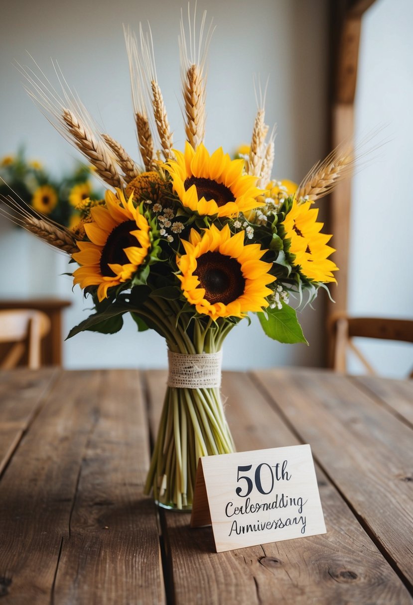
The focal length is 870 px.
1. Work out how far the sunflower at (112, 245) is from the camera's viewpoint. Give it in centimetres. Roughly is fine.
about 92 centimetres
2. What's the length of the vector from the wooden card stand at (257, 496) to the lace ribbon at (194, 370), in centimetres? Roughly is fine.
about 16 centimetres
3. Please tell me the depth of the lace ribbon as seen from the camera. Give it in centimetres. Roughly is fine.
about 100 centimetres
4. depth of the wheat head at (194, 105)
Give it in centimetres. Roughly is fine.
about 96 centimetres
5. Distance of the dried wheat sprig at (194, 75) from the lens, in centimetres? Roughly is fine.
about 95 centimetres
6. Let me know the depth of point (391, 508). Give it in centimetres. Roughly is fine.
about 103 centimetres
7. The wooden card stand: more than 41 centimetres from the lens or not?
yep
